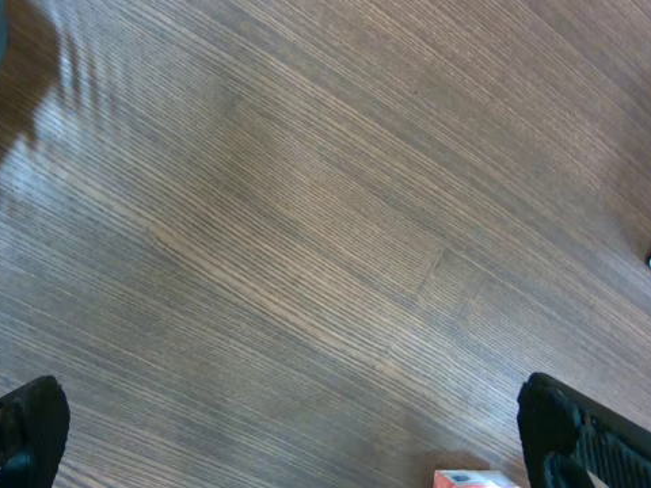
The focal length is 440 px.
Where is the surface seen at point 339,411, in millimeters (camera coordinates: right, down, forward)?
(8, 105, 275)

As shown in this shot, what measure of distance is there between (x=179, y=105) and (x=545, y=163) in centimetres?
25.8

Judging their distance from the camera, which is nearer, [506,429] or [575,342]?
[506,429]

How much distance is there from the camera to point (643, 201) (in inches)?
14.16

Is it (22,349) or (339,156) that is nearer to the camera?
(22,349)

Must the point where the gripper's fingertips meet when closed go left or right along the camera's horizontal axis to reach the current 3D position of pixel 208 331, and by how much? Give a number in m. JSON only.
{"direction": "left", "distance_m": 0.060}

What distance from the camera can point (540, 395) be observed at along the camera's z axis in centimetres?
8.9

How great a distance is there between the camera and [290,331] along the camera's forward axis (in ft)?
0.873

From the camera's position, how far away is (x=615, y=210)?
0.351 m

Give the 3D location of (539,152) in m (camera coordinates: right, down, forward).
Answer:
(0.154, -0.066, 0.328)

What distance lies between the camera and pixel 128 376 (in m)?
0.235

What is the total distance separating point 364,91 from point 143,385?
8.74 inches

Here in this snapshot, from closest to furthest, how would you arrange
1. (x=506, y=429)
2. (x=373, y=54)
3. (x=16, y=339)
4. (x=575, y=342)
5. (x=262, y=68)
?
(x=16, y=339), (x=262, y=68), (x=373, y=54), (x=506, y=429), (x=575, y=342)

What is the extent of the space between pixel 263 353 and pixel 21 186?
16.1 centimetres

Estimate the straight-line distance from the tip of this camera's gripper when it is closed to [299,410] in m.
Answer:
0.185

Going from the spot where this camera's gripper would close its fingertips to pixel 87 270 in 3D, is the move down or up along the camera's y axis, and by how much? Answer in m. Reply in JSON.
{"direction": "up", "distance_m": 0.020}

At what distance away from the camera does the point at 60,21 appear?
227 mm

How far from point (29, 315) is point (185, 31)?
0.179 m

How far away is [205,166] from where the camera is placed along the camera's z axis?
0.251 metres

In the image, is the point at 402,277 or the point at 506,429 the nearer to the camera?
the point at 402,277

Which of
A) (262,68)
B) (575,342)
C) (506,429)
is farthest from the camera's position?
(575,342)

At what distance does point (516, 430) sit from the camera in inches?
12.52

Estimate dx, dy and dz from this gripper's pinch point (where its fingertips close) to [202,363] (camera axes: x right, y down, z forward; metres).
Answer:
(-0.063, 0.035, 0.154)

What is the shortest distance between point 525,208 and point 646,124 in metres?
0.135

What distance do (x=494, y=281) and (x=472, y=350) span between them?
0.164 ft

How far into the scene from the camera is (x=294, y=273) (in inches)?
10.52

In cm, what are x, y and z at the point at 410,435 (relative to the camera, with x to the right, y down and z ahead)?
(5.5, 12.6, 29.1)
